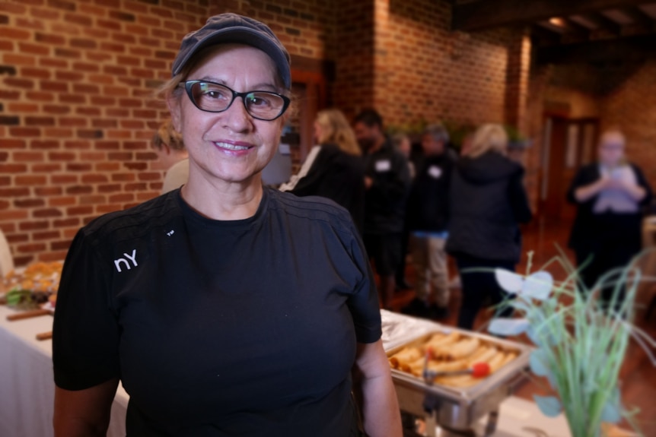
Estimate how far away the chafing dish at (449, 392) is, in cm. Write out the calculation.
Edge pixels: (385, 347), (531, 348)
Real size ≈ 34.5 cm
Size in the image = √((531 − 385)² + (348 − 347)²) = 146 px
Focal length ≈ 480 px
Distance = focal length × real size / size in the image = 480 × 34.5 / 146 = 113.4 cm
